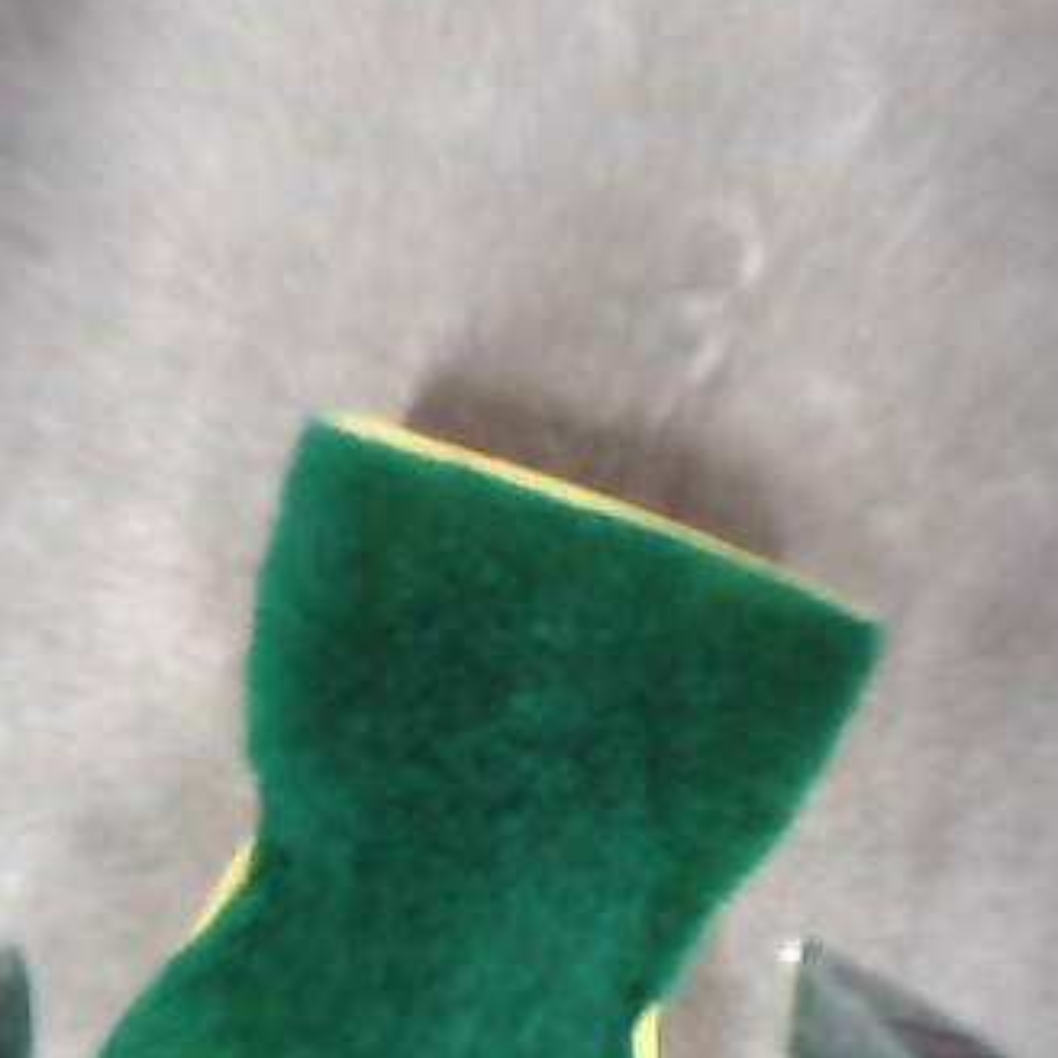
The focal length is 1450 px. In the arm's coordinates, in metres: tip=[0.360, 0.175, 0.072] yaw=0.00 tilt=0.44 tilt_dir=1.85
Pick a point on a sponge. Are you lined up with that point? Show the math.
Sponge: pixel (549, 708)
Spot straight below the gripper: (439, 950)
Offset right in the picture ≈ 0.012 m
Offset up in the picture ≈ 0.026 m
Picture right, in the arm's axes = (cos(yaw), sin(yaw)) = (cos(0.00), sin(0.00)) = (1.000, 0.000)
Picture up, in the arm's axes = (-sin(yaw), cos(yaw)) = (0.000, 1.000)
Move = offset right × picture right + offset up × picture up = 0.012 × (1.000, 0.000) + 0.026 × (0.000, 1.000) = (0.012, 0.026) m
Goal = tip + move = (0.360, 0.175) + (0.012, 0.026) = (0.372, 0.201) m
Distance to move = √(0.012² + 0.026²) = 0.029 m
Lined up (within 0.02 m)? 0.029 ≥ 0.02, so no
